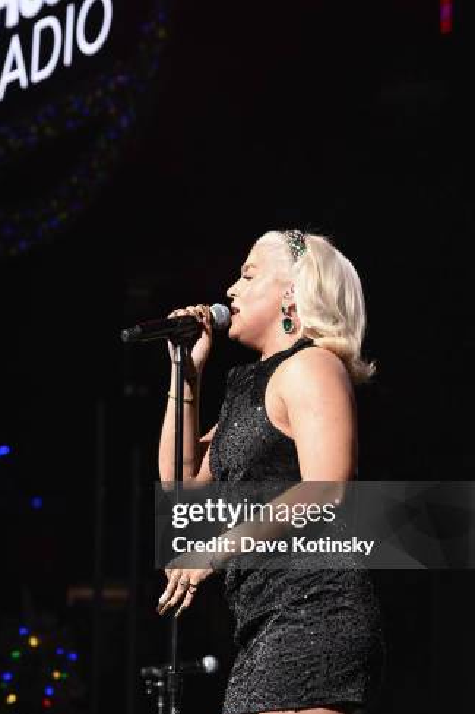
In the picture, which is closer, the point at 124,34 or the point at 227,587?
the point at 227,587

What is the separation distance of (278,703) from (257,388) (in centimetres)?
75

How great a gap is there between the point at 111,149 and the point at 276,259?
5.49 meters

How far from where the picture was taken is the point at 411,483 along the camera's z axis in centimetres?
1091

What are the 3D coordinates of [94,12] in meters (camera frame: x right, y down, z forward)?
(-0.52, -1.26, 9.41)

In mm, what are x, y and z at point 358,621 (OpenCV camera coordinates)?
(207, 450, 4385)

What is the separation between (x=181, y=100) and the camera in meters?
10.6

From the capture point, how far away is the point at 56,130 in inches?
399

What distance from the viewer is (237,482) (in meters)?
4.73

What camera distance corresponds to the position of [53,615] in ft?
39.5

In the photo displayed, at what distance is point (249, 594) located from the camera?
4.59m

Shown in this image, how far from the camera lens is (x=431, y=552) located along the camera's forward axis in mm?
10561

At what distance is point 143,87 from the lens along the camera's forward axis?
1015 cm

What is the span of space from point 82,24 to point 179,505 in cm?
472

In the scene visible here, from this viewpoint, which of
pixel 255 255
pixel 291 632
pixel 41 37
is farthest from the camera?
pixel 41 37

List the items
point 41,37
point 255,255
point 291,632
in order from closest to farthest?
point 291,632 → point 255,255 → point 41,37

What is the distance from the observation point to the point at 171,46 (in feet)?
34.0

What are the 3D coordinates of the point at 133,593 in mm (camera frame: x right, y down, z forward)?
(-472, 1074, 11685)

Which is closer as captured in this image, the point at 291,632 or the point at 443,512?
the point at 291,632

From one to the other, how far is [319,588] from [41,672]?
6887mm

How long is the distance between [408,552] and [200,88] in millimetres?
2089

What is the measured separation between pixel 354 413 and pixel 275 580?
0.33 meters

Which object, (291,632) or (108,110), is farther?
(108,110)
